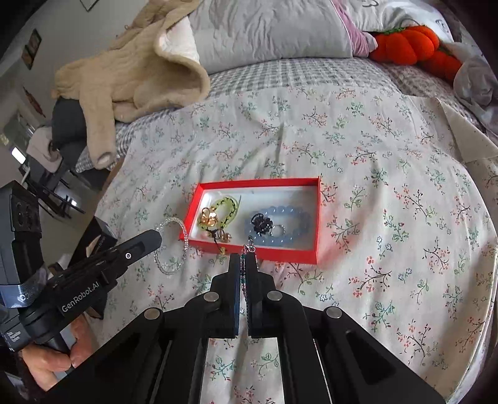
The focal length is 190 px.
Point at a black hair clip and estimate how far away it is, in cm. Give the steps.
Position in the image: (263, 223)
Endpoints: (254, 215), (268, 231)
Size in the image = √((268 − 254)² + (231 − 215)²) = 21 px
Real size ≈ 2.6 cm
Depth = focal length × real size / size in the image = 190 × 2.6 / 21 = 23.5 cm
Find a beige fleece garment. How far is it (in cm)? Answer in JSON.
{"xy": [135, 79], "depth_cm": 69.0}
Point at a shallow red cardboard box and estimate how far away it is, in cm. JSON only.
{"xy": [272, 254], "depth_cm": 21.8}
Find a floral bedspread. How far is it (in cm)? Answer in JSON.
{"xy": [376, 176], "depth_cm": 24.3}
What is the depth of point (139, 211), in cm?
38.5
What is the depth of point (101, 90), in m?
0.65
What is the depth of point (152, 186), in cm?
41.3
